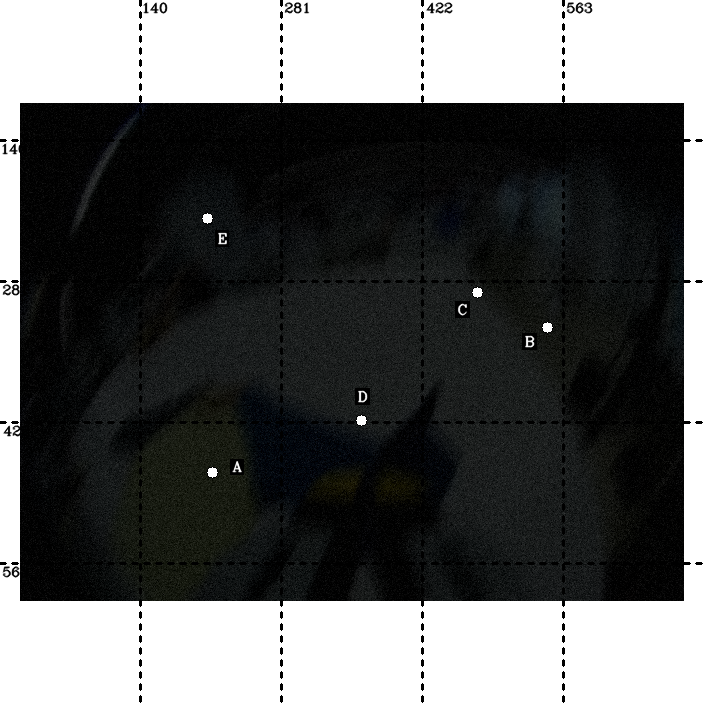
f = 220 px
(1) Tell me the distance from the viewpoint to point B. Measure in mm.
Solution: 1573 millimeters
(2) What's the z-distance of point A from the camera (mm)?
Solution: 215 millimeters
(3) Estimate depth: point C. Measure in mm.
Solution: 498 millimeters
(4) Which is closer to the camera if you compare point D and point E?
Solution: Point D
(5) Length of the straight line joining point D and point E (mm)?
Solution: 3113 millimeters
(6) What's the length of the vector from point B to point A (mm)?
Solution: 2493 millimeters
